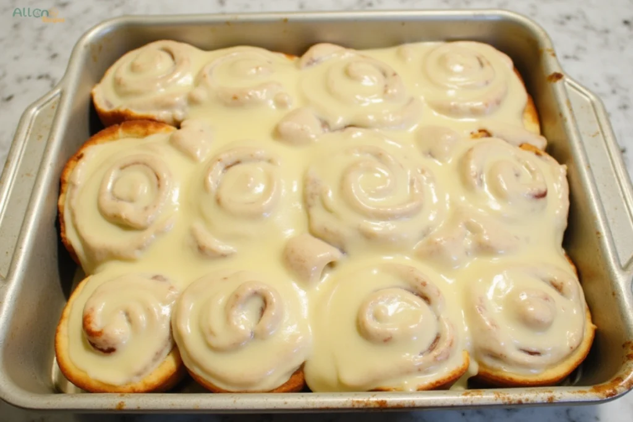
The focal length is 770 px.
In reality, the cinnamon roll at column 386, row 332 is 82 mm wide.
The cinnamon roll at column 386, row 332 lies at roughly 421 mm from the camera.
